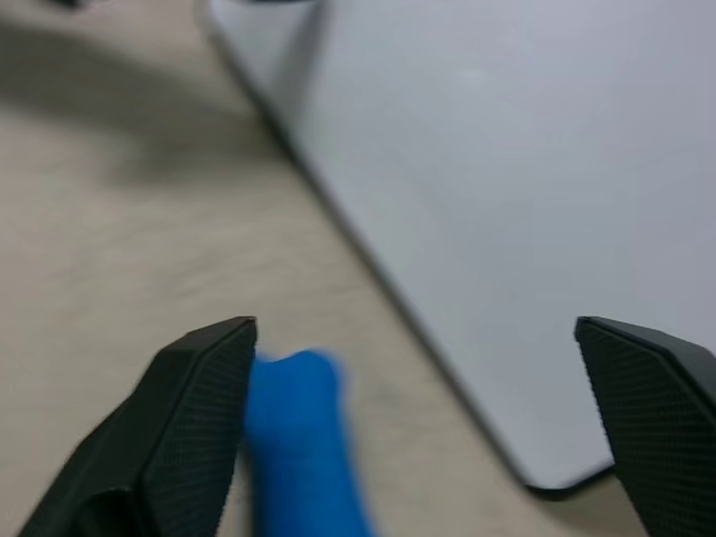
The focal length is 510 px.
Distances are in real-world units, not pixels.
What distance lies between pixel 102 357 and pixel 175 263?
48 mm

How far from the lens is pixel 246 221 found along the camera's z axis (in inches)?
8.69

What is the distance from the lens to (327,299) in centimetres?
21.2

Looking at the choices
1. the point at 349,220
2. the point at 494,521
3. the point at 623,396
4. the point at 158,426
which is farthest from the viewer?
the point at 349,220

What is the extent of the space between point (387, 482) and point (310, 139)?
166mm

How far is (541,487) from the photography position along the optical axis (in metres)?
0.191

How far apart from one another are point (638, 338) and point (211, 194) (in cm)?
18.4

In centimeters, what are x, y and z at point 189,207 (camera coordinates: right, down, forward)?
(-7.0, -2.5, 21.1)

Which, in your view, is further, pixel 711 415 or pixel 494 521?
pixel 494 521

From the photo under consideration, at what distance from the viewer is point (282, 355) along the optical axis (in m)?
0.183

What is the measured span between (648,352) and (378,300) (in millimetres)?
152

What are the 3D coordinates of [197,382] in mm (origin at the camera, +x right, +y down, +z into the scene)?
(-23, 16, 72)

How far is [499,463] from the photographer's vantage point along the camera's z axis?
0.196 meters

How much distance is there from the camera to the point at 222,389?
83 millimetres

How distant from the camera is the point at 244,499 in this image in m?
0.146

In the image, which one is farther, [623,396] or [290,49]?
[290,49]

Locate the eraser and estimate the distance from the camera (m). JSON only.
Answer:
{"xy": [306, 473], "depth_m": 0.137}

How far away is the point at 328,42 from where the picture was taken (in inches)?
9.89
